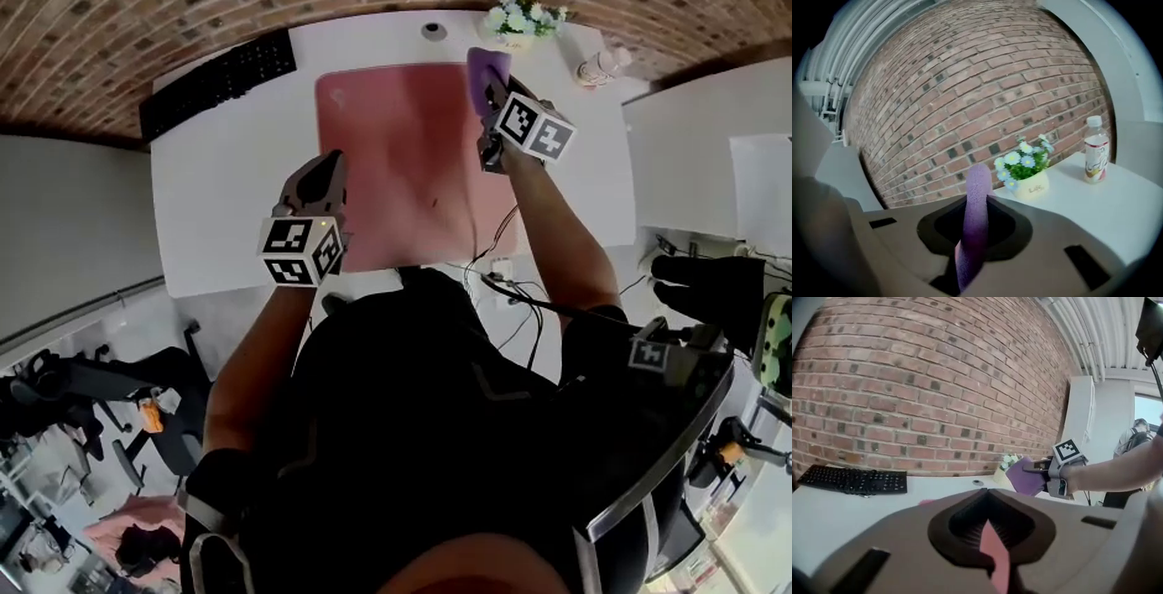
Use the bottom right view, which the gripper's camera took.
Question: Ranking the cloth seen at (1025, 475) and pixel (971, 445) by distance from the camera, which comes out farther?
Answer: Probably pixel (971, 445).

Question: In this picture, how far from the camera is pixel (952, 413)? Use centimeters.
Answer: Roughly 45.5 cm from the viewpoint.

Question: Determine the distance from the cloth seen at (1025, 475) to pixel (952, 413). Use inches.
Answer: My estimate is 15.2 in.

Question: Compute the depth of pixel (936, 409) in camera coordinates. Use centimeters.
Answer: Roughly 42.0 cm from the viewpoint.

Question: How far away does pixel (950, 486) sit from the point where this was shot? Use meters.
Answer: Maybe 0.439 m.

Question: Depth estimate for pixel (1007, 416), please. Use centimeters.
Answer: Around 61.1 cm.

